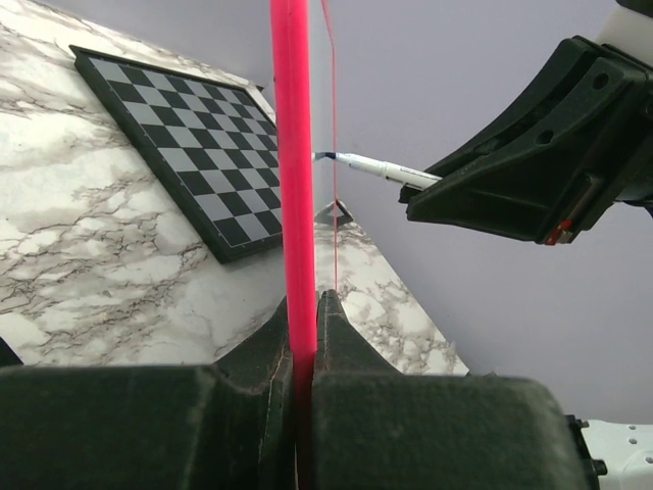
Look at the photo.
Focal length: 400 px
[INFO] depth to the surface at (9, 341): 24.6 cm
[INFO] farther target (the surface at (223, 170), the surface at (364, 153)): the surface at (364, 153)
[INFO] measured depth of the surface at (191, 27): 65.7 cm
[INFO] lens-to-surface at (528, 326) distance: 65.9 cm
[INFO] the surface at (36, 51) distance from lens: 43.4 cm
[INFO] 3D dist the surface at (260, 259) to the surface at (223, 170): 12.5 cm
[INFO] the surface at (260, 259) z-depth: 47.1 cm
